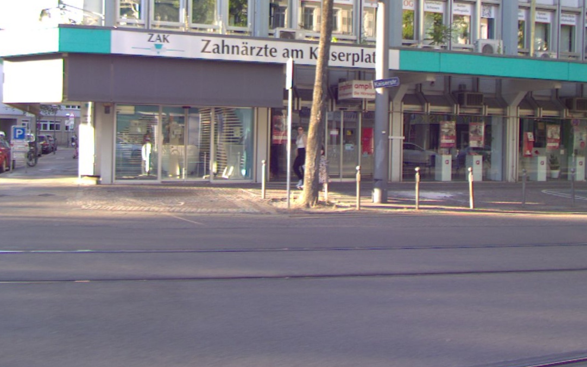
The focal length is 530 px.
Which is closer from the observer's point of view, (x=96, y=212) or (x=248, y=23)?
(x=96, y=212)

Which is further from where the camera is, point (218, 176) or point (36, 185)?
point (218, 176)

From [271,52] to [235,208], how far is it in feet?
16.3

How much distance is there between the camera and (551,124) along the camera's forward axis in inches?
833

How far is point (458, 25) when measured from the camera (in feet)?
65.1

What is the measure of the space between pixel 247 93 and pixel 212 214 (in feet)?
16.9

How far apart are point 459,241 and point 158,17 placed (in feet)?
36.8

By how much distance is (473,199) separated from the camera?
45.3 ft

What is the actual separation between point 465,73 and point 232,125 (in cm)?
895

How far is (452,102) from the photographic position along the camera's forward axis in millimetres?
18933

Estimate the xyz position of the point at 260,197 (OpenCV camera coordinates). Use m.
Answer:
(-0.77, 0.31, 12.28)

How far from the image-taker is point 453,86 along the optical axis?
19.6m

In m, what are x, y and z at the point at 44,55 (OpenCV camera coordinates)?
(-6.22, -3.05, 12.56)

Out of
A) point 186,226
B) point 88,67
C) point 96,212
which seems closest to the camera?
point 186,226

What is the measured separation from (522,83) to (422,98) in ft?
11.7

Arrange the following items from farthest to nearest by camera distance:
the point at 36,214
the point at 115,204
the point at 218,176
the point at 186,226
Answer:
the point at 218,176, the point at 115,204, the point at 36,214, the point at 186,226

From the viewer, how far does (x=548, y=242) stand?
8179 millimetres

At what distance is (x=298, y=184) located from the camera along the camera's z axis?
15.4 meters

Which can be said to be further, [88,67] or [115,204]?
[88,67]

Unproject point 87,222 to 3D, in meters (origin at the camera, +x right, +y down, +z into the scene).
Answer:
(-3.34, 0.62, 8.41)

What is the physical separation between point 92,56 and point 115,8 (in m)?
3.17

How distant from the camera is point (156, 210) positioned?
10206 mm

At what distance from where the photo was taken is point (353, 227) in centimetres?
900
